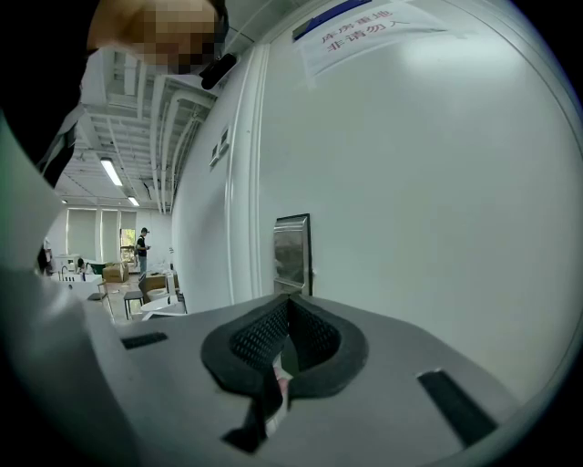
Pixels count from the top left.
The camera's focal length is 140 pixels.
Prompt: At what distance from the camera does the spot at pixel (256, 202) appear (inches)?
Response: about 11.4 in

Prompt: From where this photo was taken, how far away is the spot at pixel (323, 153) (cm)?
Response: about 18.3 cm

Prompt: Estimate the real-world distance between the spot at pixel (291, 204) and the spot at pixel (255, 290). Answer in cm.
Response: about 20.2 cm

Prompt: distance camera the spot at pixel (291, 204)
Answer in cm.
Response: about 22.3 cm

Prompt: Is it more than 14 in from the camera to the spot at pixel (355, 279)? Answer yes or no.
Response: no

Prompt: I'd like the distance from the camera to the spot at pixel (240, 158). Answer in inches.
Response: about 12.7 in

